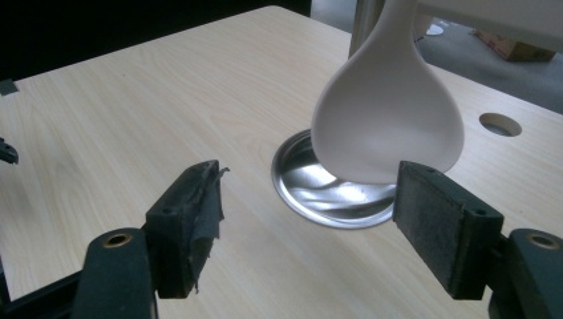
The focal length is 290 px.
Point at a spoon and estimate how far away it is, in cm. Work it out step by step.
Position in the image: (388, 122)
Edge pixels: (312, 125), (436, 77)
Apparent span = sqrt((436 - 312)^2 + (125 - 77)^2) = 133 px
True span: about 7.2 cm
Depth = focal length * true span / apparent span = 290 * 7.2 / 133 = 15.7 cm
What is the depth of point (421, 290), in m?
0.23
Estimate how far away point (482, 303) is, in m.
0.22
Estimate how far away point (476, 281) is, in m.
0.07
